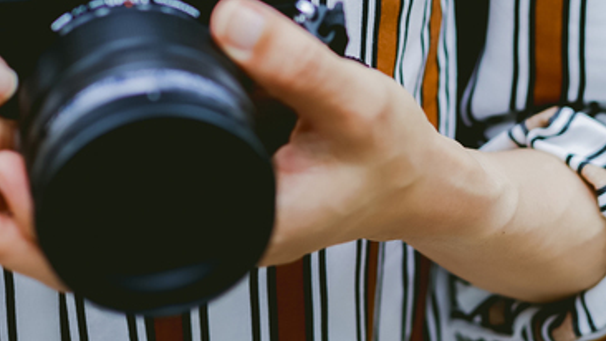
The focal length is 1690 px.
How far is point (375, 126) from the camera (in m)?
0.430
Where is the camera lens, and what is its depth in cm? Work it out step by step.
Location: (144, 158)
Endpoints: (108, 2), (177, 310)
Span in the image = sqrt((177 - 108)^2 + (310 - 2)^2) = 316 px
Real span: about 7.6 cm
Distance from the camera = focal length * real span / span in the image = 1690 * 7.6 / 316 = 40.6 cm
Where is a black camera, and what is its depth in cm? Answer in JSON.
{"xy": [123, 68], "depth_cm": 39.9}
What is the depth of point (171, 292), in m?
0.414
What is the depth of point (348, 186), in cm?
43.9
